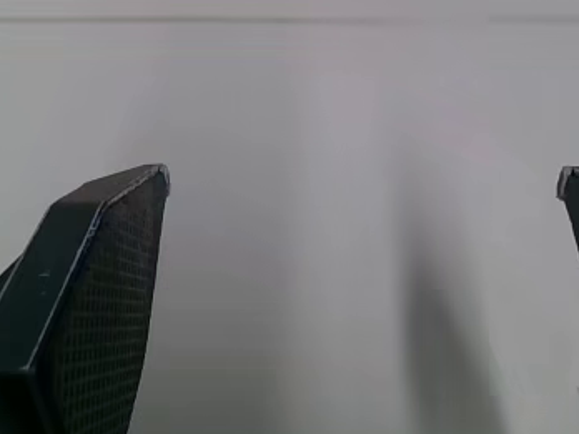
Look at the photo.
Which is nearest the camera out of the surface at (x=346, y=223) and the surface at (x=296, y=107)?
The surface at (x=346, y=223).
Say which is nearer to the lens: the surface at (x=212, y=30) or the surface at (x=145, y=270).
The surface at (x=145, y=270).
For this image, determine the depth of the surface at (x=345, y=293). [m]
0.164 m.
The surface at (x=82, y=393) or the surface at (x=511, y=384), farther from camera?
The surface at (x=511, y=384).
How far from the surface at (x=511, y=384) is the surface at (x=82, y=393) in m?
0.108 m.
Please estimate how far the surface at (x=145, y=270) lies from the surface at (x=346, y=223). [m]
0.096 m.
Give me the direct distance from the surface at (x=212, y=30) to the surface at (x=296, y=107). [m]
0.051 m.
